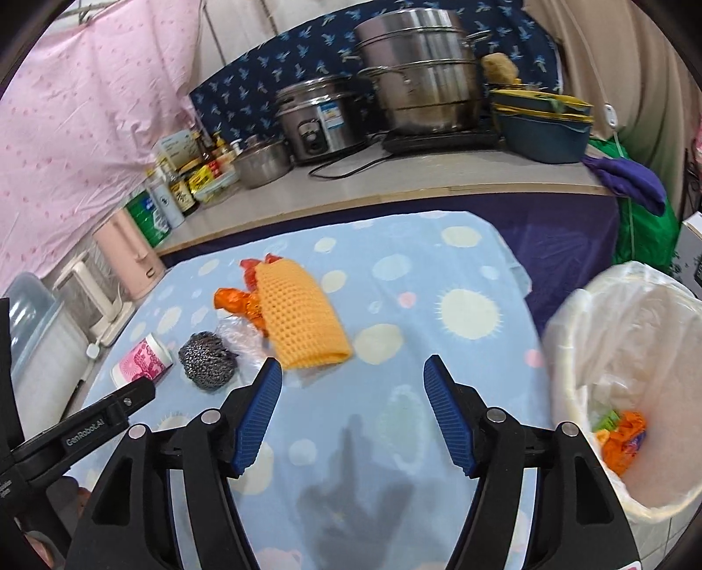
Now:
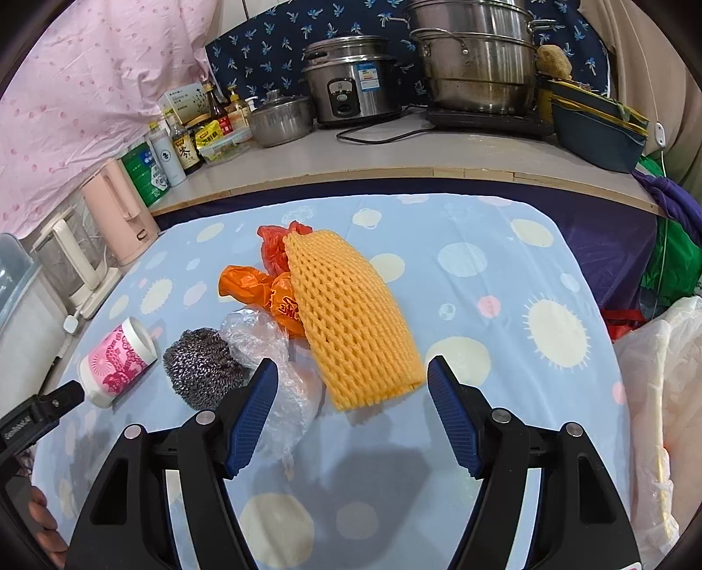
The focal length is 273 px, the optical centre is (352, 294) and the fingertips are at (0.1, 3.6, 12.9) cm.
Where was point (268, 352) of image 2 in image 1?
[247, 342]
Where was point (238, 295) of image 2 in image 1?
[227, 307]
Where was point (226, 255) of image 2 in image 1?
[221, 283]
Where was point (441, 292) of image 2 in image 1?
[371, 294]
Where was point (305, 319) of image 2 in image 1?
[268, 320]
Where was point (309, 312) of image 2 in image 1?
[271, 315]
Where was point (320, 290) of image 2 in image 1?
[278, 301]
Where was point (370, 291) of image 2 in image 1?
[312, 300]
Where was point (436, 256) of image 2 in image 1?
[371, 268]
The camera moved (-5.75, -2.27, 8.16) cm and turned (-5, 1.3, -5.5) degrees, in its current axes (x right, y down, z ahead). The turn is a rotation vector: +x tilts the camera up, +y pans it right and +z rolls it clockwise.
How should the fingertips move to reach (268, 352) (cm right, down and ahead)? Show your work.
Same point in image 1: (247, 342)
Lens distortion: small
Corrected for the turn = (247, 342) rotated by (5, -1.3, 5.5) degrees = (238, 308)
Shift in y = 308 - 352 = -44 px
Pixels from centre = 308 - 294 = 14 px
Depth = (focal length × move down - pixels from centre × move ahead) / shift = (273 × (-2.27) - 14 × 8.16) / (-44) = (-619.71 - 114.24) / (-44) = -733.95 / (-44) = 16.7 cm
Right of the camera ≈ -5.5 cm
Down from the camera ≈ 3.7 cm
From the fingertips = (right, down, depth) - fingertips = (-5.5, 3.7, 16.7) - (0.1, 3.6, 12.9) = (-5.6, 0.1, 3.8) cm
Between the fingers? no
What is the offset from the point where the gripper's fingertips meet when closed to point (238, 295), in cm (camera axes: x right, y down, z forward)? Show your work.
Same point in image 1: (227, 307)
Lens distortion: small
Corrected for the turn = (227, 307) rotated by (5, -1.3, 5.5) degrees = (220, 271)
Shift in y = 271 - 295 = -24 px
Pixels from centre = 271 - 294 = -23 px
Depth = (focal length × move down - pixels from centre × move ahead) / shift = (273 × (-2.27) - (-23) × 8.16) / (-24) = (-619.71 - (-187.68)) / (-24) = -432.03 / (-24) = 18.0 cm
Right of the camera ≈ -8.0 cm
Down from the camera ≈ 0.0 cm
From the fingertips = (right, down, depth) - fingertips = (-8.0, 0.0, 18.0) - (0.1, 3.6, 12.9) = (-8.1, -3.6, 5.1) cm
Between the fingers? no
